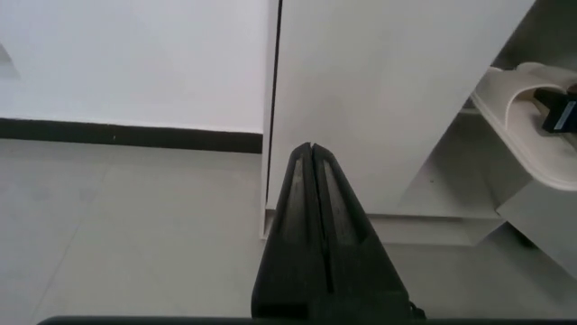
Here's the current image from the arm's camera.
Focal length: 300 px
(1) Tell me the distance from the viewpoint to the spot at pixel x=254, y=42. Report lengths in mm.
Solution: Close to 565 mm.
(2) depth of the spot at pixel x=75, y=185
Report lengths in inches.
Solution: Its depth is about 26.0 in.
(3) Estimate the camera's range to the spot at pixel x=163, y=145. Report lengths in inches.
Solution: 29.0 in, roughly.
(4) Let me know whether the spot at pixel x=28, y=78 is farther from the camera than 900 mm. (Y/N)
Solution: N
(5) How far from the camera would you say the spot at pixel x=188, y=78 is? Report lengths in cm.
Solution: Roughly 62.1 cm from the viewpoint.
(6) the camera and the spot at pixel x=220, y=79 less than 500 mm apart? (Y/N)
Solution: N
